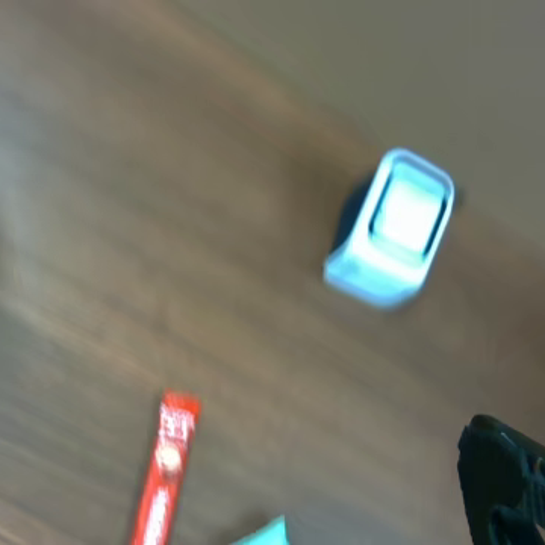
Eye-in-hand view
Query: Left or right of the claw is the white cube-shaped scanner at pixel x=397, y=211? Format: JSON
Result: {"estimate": "right"}
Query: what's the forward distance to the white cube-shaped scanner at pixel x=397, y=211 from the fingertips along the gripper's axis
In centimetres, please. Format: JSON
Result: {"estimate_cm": 38.8}
